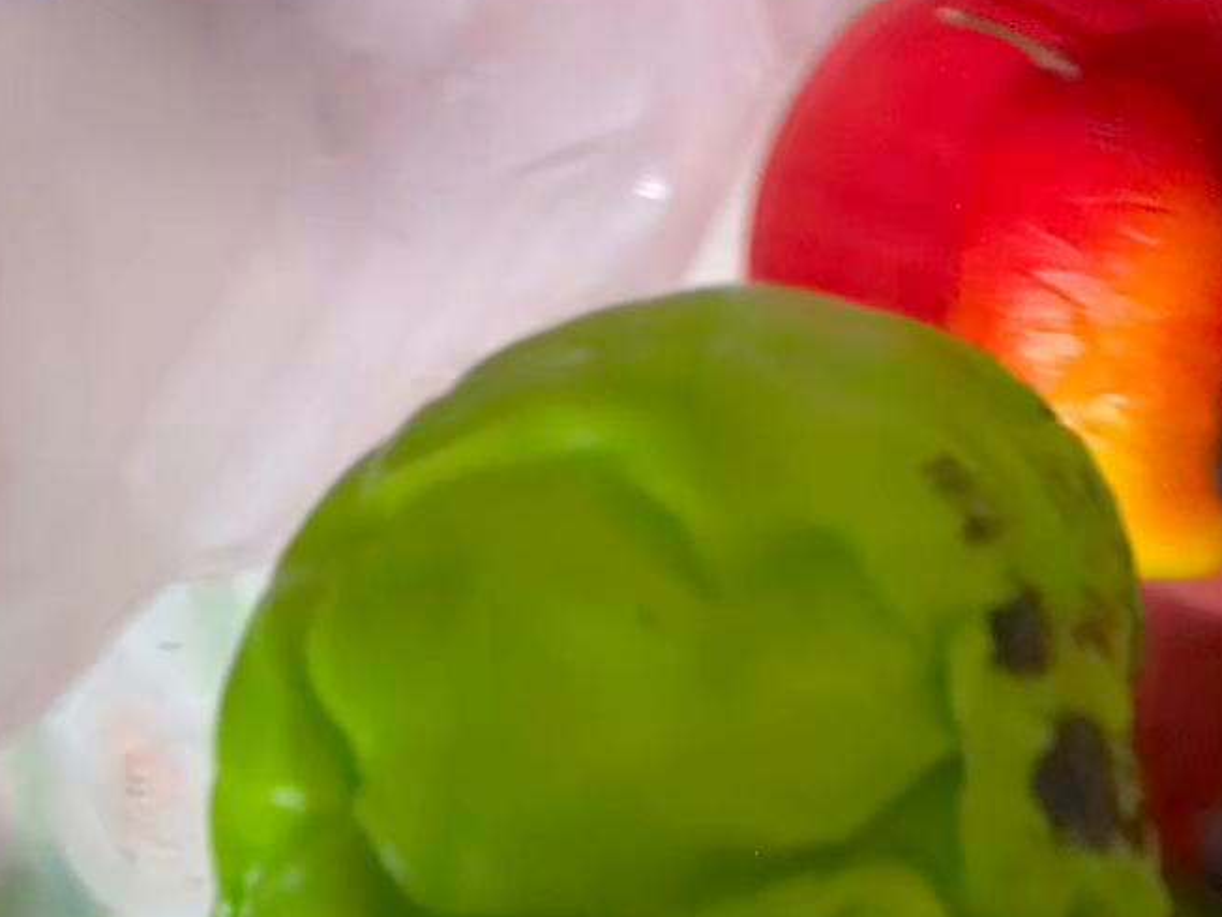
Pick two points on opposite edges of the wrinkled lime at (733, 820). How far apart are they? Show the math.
Real span ≈ 5.4 cm
Edges: (212, 820), (1146, 820)
Span in the image = 1146 - 212 = 934 px
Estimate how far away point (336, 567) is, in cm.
7.4
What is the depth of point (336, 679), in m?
0.070
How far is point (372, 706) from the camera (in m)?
0.068
